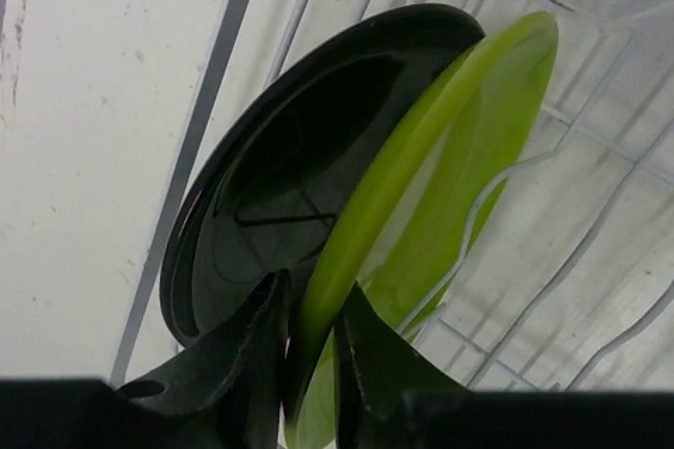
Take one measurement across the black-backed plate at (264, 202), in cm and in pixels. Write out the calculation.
Real size ≈ 12.5 cm
Opposite edges: (177, 338), (409, 5)
Size in pixels = √((409 − 177)² + (338 − 5)²) = 406 px
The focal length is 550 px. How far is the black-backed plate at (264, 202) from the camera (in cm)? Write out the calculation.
Distance = focal length × real size ÷ size in pixels = 550 × 12.5 ÷ 406 = 16.9 cm
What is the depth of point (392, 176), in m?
0.118
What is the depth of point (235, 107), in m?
0.301
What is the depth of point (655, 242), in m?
0.226
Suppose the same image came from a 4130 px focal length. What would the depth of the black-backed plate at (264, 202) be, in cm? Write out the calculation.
Distance = focal length × real size ÷ size in pixels = 4130 × 12.5 ÷ 406 = 127.2 cm
